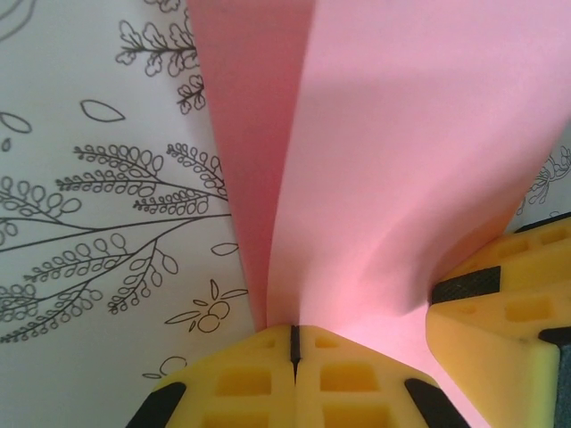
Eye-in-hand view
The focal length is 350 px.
So how far away from us is the surface at column 364, row 304 in this picture?
10.4 cm
distance from camera to the surface at column 83, row 98?
6.1 cm
Looking at this photo, is the surface at column 461, row 40 farther from the camera than the surface at column 168, row 234? Return a boolean.
true
Where along the depth axis is the surface at column 531, row 261, counting from the camera?
10.2 cm
